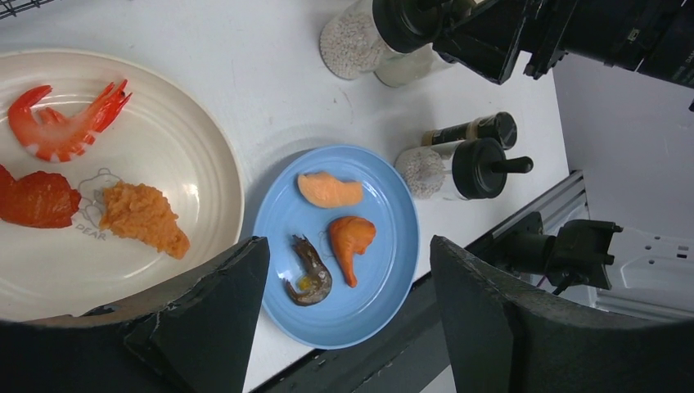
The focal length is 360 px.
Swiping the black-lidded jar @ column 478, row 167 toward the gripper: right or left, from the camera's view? left
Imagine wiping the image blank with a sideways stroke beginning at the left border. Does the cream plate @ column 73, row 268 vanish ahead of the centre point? yes
